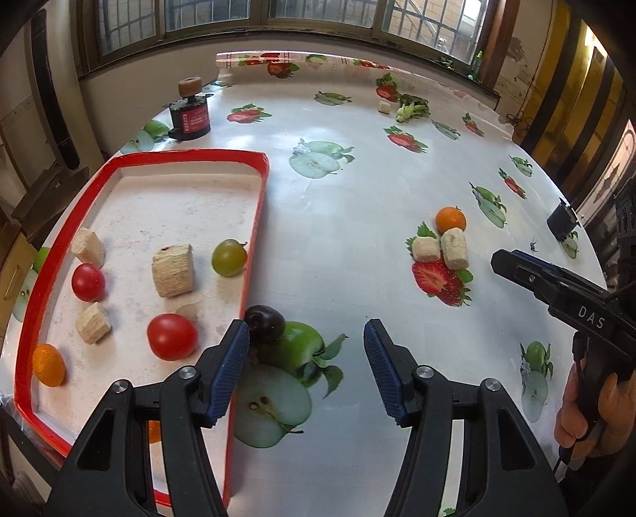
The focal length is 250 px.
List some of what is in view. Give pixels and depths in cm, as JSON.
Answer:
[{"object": "dark plum", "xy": [264, 324], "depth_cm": 14.2}, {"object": "table", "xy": [358, 191], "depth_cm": 25.6}, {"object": "green grape", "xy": [228, 257], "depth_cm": 16.9}, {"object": "red tray", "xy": [256, 222], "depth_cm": 17.9}]

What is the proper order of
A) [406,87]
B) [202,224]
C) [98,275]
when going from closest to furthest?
1. [98,275]
2. [202,224]
3. [406,87]

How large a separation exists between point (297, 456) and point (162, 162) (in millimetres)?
304

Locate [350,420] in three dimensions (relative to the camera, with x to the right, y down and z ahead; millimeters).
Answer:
(29, 104, 134)

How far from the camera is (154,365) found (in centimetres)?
13.5

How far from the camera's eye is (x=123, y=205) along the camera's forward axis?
209 mm

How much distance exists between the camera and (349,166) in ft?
0.925

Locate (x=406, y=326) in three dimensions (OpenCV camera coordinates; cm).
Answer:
(7.8, 5.1, 17.4)

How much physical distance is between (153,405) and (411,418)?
0.085 meters

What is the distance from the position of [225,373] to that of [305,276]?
0.118 m

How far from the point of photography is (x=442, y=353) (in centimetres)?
16.2

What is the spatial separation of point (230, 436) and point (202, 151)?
0.835ft

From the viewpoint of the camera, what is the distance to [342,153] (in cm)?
29.7

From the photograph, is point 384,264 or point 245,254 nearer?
point 245,254

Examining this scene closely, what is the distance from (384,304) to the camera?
0.184 metres

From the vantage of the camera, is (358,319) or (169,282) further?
(358,319)

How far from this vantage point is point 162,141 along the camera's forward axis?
0.292m

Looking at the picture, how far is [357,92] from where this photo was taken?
469 millimetres
